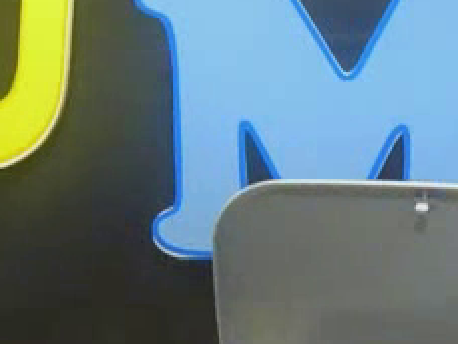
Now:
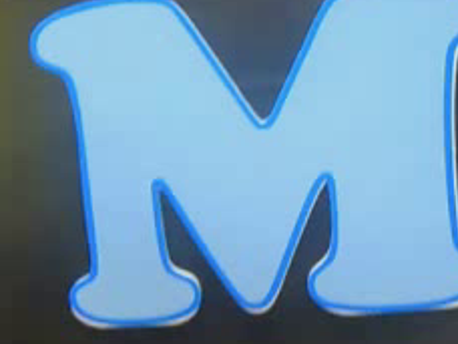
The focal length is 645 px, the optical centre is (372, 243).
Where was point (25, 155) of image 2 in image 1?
[118, 95]
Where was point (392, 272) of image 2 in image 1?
hidden
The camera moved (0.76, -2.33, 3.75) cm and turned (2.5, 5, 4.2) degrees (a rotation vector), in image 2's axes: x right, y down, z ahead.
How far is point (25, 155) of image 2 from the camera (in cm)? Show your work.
Match in image 1: (118, 95)
Lens distortion: too large to triangulate
Depth by eye: about 49.1 cm
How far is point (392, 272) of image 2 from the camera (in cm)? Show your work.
Match in image 1: hidden, so can't triangulate
Depth by eye: about 48.8 cm
